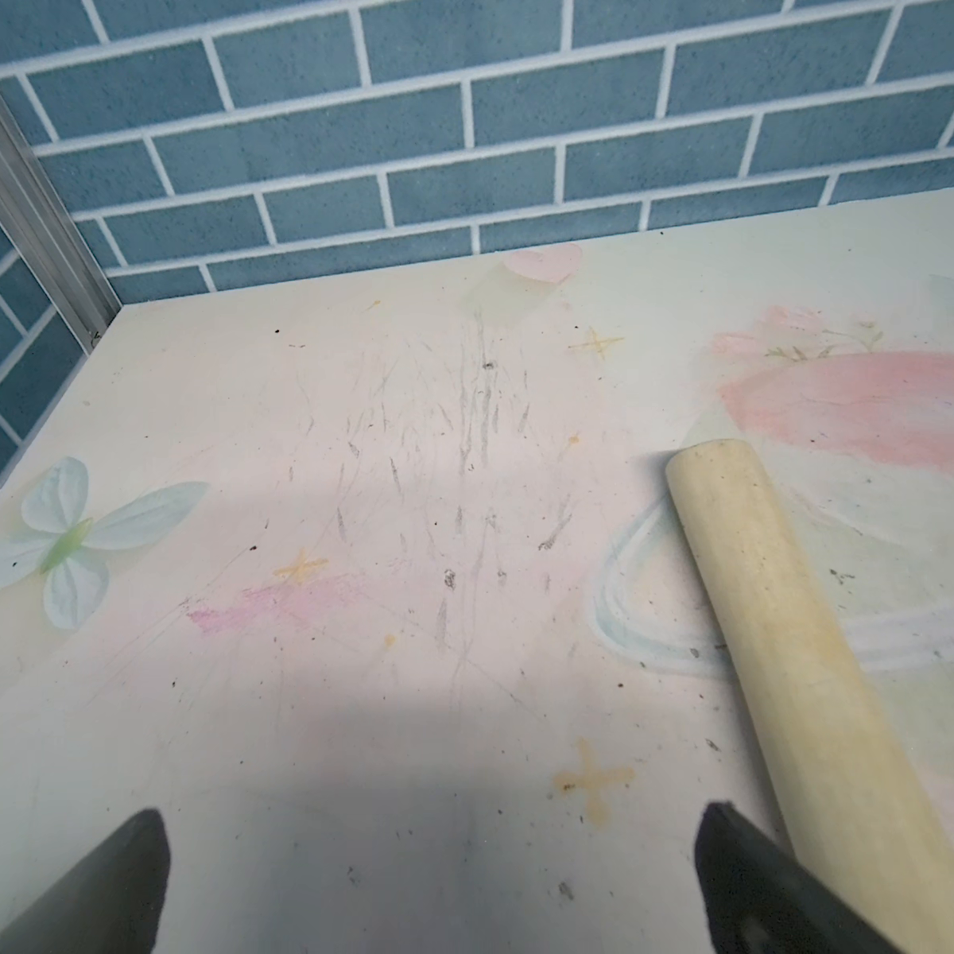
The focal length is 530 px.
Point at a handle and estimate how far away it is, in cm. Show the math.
Location: (864, 826)
Edge pixels: (759, 743), (870, 687)
Span in the image = √((870 - 759)² + (743 - 687)²) = 124 px
True span ≈ 3.4 cm
Depth = focal length × true span / span in the image = 530 × 3.4 / 124 = 14.5 cm
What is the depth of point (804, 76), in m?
0.323
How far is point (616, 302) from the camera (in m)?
0.316
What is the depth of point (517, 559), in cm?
21.4
